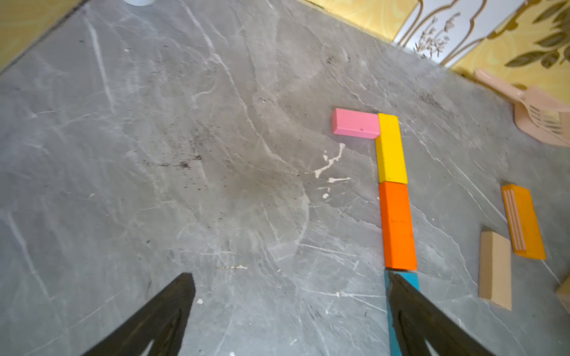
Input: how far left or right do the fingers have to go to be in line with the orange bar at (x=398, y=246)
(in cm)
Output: 12.1 cm to the right
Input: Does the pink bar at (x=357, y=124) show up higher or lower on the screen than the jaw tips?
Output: higher
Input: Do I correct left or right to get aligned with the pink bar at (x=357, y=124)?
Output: right
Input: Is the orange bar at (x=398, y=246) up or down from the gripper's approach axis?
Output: down
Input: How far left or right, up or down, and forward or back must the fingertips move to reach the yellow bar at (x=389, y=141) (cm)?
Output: 13.3 cm to the right; 0.5 cm up; 18.5 cm forward
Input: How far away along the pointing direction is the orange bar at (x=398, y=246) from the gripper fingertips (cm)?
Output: 9.6 cm
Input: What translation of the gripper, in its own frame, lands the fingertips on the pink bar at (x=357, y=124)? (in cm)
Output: 9.1 cm to the right; 2.5 cm up; 19.3 cm forward
